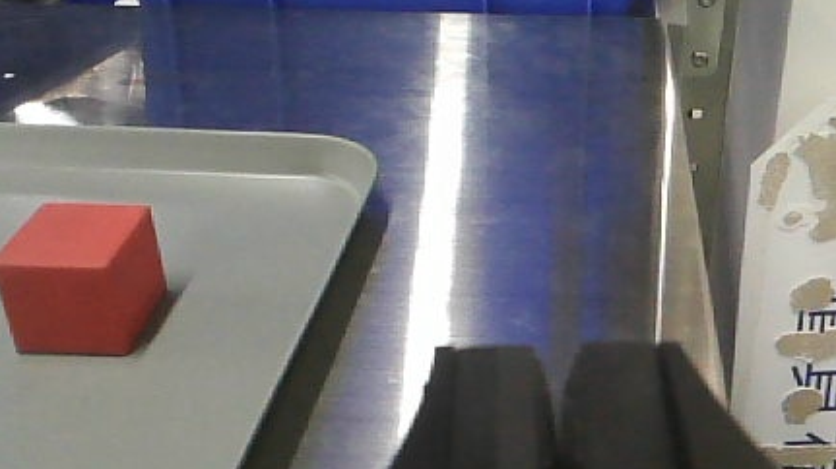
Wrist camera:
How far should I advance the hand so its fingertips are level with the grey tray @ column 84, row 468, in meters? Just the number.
0.129
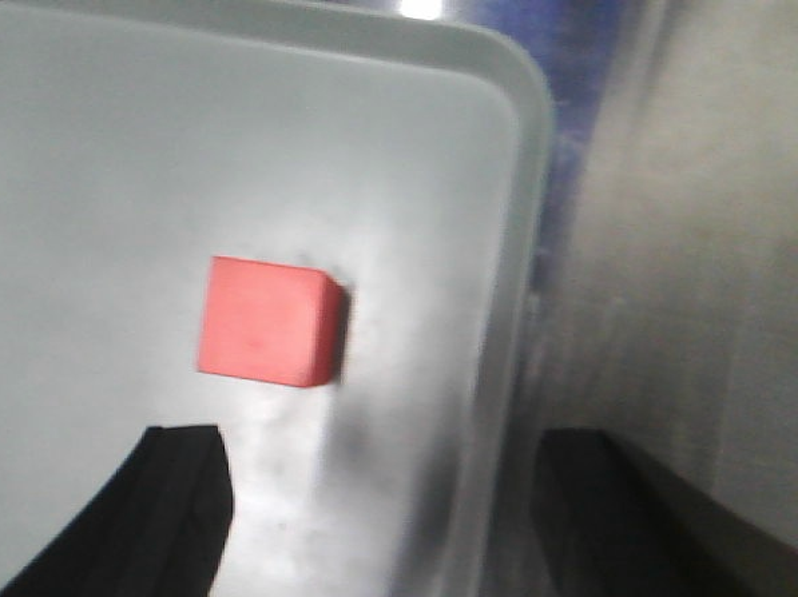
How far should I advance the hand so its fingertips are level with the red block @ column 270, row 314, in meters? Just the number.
0.084
